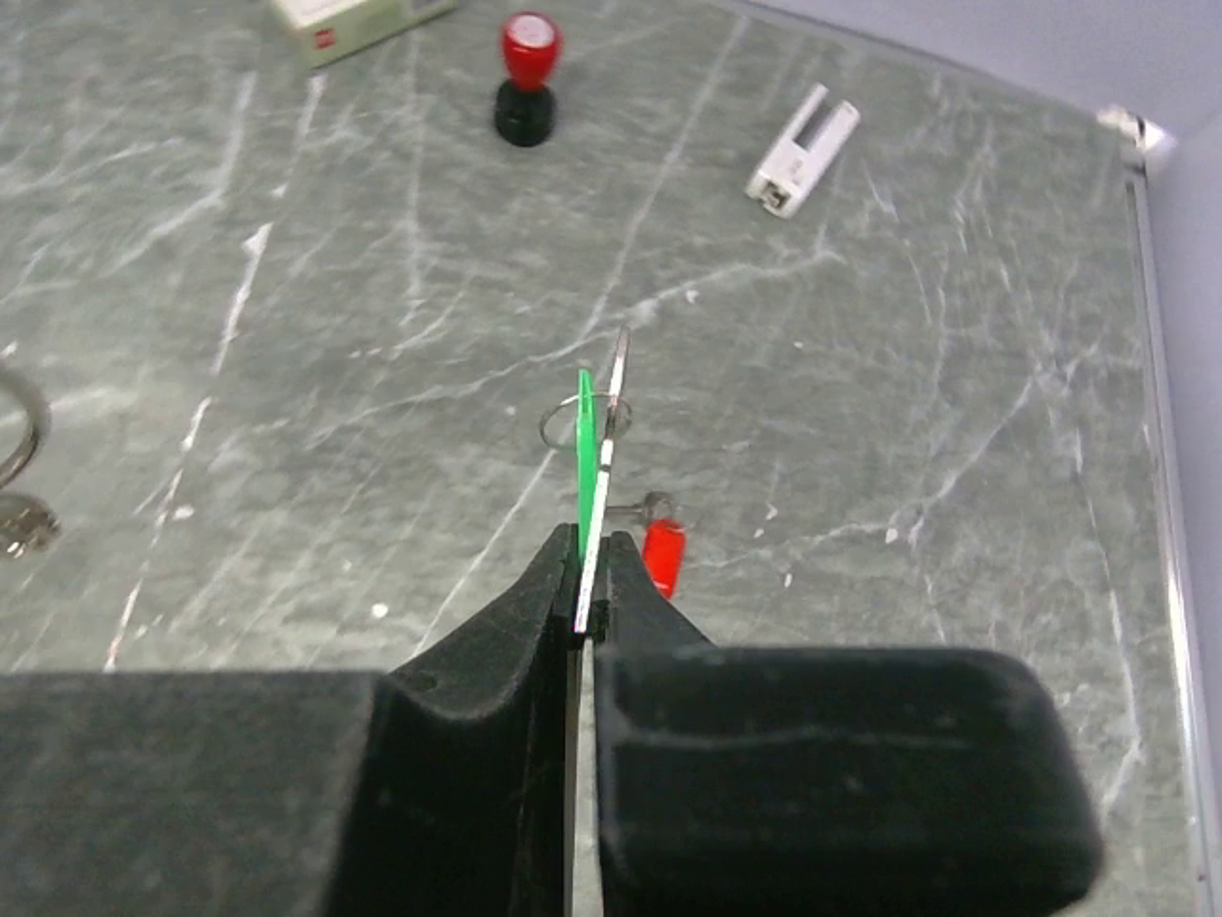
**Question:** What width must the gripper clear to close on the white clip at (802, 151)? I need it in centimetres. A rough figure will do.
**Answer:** roughly 4 centimetres

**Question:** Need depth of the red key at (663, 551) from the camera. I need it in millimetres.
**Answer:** roughly 421 millimetres

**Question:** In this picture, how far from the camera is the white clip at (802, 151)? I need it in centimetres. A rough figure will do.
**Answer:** roughly 50 centimetres

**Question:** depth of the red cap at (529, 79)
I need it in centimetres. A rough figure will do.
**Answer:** roughly 44 centimetres

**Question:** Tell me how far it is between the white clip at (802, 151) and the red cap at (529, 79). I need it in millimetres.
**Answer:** roughly 186 millimetres

